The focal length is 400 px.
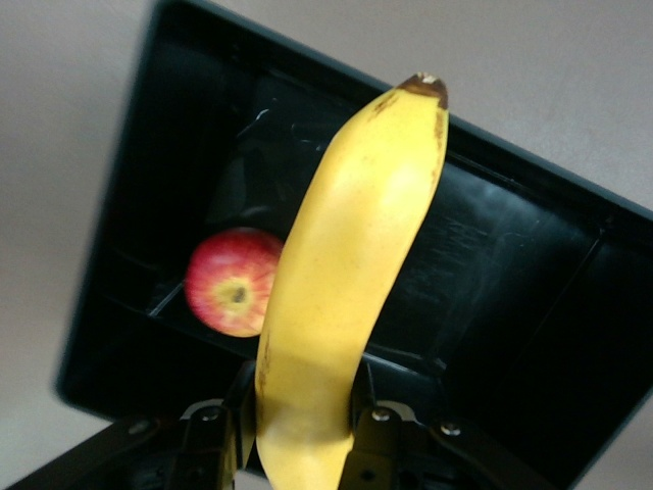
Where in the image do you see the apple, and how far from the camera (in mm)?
(233,296), 247 mm

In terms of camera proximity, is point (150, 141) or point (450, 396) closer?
point (150, 141)

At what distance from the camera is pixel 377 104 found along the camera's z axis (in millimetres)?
115

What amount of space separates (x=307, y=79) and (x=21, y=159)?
0.746ft

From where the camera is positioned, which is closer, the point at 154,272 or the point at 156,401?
the point at 156,401

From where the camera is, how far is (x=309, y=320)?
0.12 meters

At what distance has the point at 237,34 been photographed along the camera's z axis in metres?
0.20

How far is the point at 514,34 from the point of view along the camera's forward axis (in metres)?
0.25

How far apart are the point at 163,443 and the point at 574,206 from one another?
28.5 centimetres

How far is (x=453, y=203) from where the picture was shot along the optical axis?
0.950 ft

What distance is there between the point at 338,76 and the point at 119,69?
0.17 meters

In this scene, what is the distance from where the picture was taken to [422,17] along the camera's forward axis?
0.838 feet

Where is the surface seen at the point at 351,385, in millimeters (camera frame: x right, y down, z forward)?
(7, 47, 136)

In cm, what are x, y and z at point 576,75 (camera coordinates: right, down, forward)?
(16.4, -11.5, 25.9)

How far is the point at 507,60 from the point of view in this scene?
0.26m

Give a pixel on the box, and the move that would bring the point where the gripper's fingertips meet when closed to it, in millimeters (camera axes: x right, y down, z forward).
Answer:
(510, 277), offset (150, -41, 140)

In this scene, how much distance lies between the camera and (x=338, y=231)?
0.12m

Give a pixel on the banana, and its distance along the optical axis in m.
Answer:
(347, 265), 0.116 m

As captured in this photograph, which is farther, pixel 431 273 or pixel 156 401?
pixel 431 273
